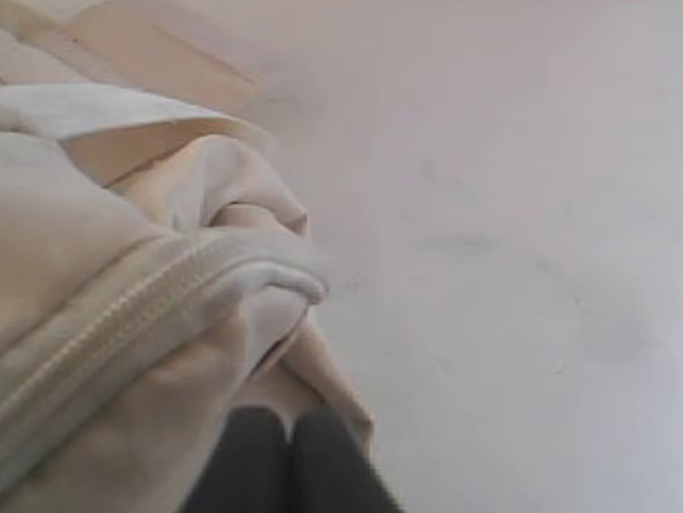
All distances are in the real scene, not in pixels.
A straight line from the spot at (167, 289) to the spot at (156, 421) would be 2.1 centimeters long.
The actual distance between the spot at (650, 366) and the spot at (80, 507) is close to 25.6 centimeters.
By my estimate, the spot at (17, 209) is 17.1 centimeters from the camera.
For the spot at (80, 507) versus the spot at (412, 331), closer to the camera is the spot at (80, 507).
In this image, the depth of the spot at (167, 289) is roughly 16.3 centimeters.
